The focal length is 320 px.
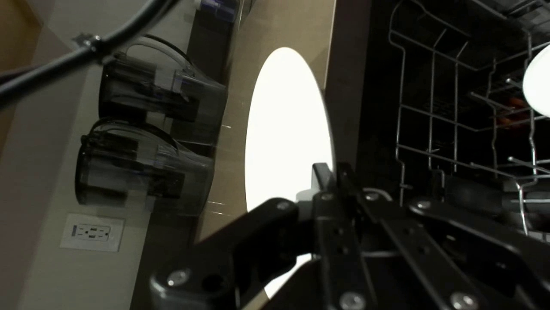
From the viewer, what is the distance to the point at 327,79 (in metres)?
0.277

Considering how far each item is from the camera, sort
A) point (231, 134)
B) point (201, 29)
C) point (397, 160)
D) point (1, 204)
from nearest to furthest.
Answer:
1. point (397, 160)
2. point (231, 134)
3. point (1, 204)
4. point (201, 29)

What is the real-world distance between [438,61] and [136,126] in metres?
0.550

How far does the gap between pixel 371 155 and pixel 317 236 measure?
0.315 m

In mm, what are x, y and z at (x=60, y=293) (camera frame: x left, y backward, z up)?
(486, -709, -309)

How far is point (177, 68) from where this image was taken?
69.9cm

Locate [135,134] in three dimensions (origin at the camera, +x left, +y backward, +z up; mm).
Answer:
(283, -630, 43)

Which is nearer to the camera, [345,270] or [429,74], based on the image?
[345,270]

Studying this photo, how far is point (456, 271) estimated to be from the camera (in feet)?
0.256

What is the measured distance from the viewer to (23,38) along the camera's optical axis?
72.8 cm

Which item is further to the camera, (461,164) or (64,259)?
(64,259)

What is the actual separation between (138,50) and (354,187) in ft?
2.188

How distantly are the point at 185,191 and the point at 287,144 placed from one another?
0.482 m

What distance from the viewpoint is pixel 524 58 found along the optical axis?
0.458 meters

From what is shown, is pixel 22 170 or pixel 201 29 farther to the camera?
pixel 201 29

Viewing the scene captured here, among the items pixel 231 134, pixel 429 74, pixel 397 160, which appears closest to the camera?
pixel 397 160

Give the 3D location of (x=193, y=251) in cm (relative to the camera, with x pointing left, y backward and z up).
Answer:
(2.5, -9.6, -2.9)

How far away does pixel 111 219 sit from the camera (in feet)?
2.508

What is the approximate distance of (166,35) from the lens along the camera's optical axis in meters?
0.885

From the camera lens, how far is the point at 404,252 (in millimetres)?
89

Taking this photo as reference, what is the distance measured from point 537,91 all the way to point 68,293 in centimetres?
91.5

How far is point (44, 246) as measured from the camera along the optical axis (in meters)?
0.708

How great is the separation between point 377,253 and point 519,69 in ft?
1.662
